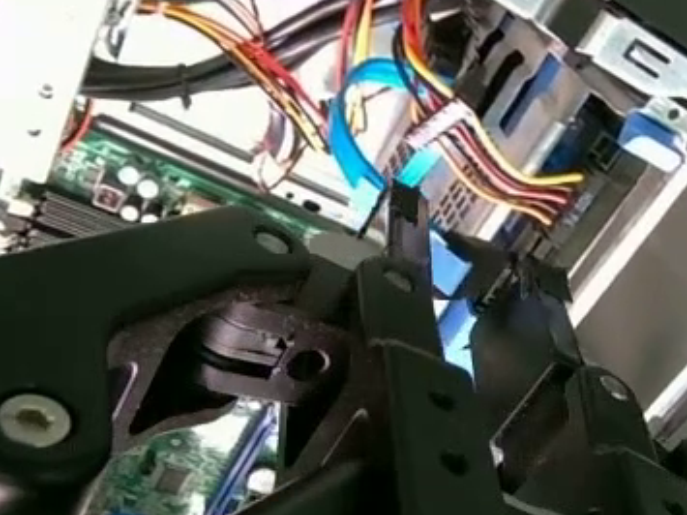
The spot at pixel <569, 508> — depth? No need to be exact.
4 inches.

camera to the spot at pixel <562, 459> distance pls
No need to be exact.
4 inches.

quick check: the spot at pixel <353, 225> or the spot at pixel <148, 465> closer to cam?
The spot at pixel <353, 225>.

Of the spot at pixel <208, 231> and the spot at pixel <473, 208>, which one is farther from the camera?
The spot at pixel <473, 208>.

How far away does the spot at pixel <161, 374> sit from the point where this was shot? No need to be exact.
4 inches.

